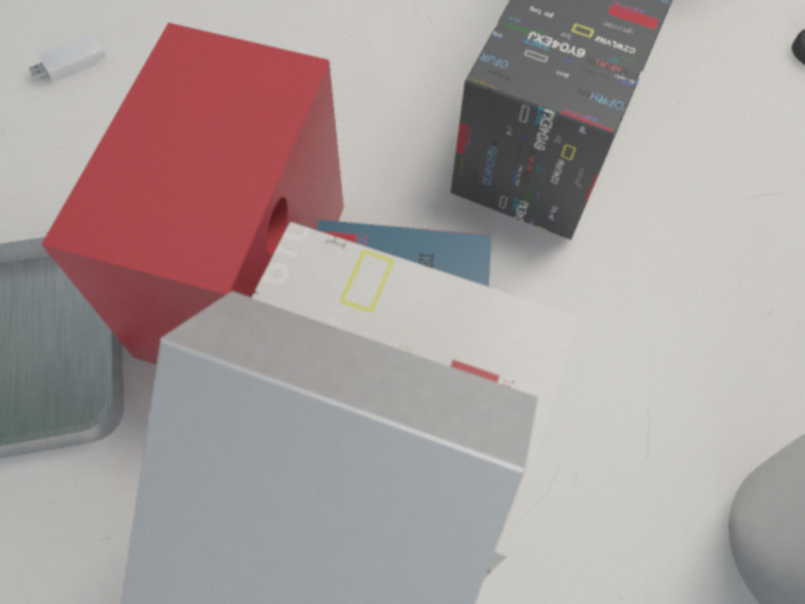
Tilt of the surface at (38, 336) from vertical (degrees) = 90
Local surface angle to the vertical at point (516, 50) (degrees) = 90
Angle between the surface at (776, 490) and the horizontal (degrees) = 88
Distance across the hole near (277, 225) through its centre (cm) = 1.9
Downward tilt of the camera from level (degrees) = 64
